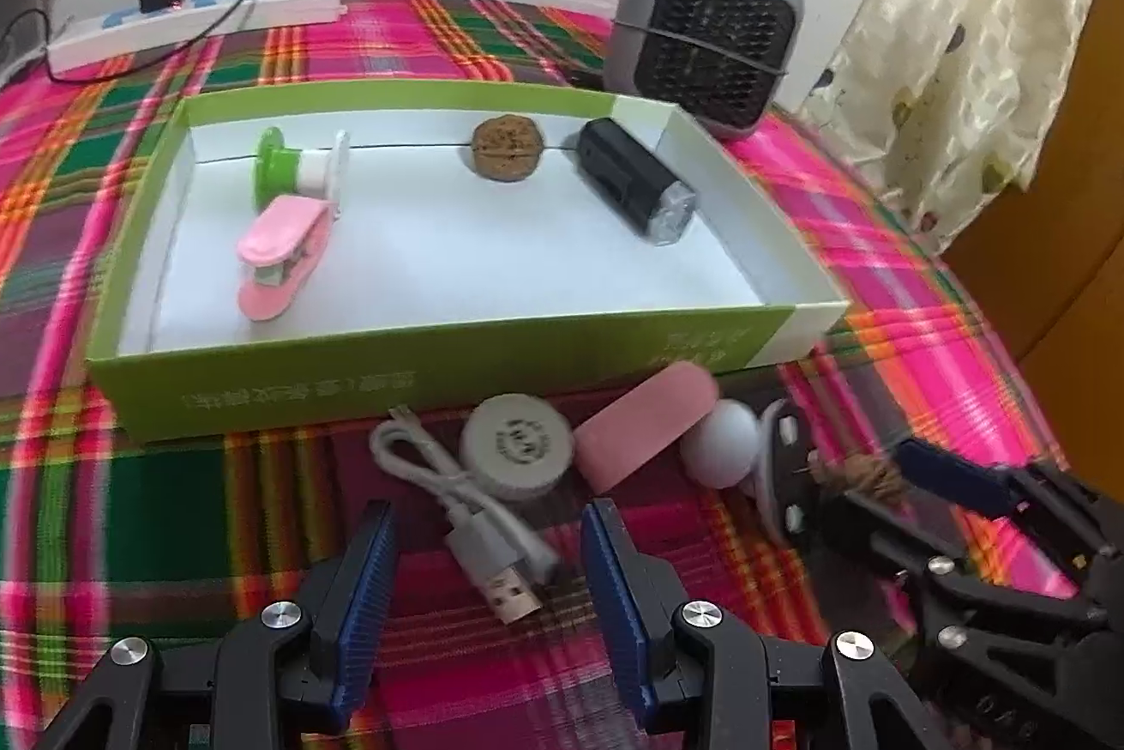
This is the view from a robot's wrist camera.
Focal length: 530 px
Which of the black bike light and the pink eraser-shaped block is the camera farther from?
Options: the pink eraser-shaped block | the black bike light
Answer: the black bike light
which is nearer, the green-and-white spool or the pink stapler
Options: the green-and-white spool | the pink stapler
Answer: the pink stapler
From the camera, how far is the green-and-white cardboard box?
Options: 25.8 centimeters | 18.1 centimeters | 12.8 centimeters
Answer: 12.8 centimeters
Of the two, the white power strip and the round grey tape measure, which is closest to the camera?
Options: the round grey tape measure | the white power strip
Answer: the round grey tape measure
